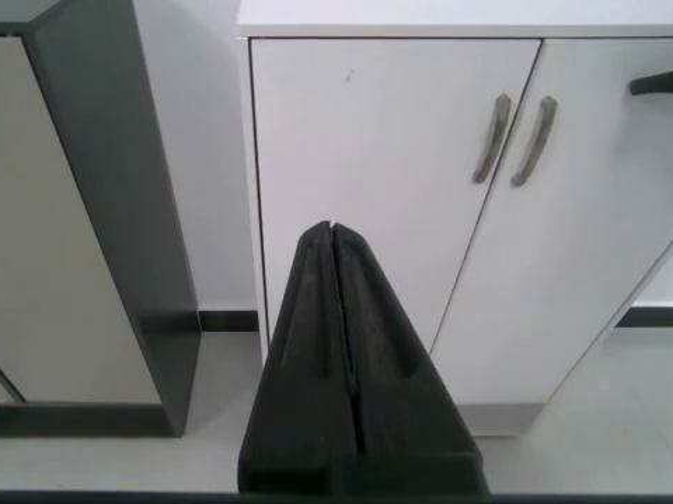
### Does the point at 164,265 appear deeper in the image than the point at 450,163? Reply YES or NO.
YES

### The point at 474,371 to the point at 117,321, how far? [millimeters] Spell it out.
five hundred forty-five millimetres

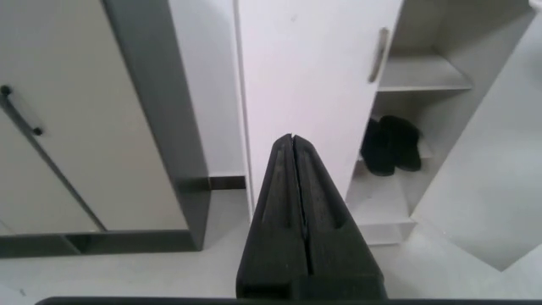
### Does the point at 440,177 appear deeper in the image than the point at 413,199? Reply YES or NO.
NO

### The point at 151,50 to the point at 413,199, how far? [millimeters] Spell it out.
seven hundred sixty-six millimetres

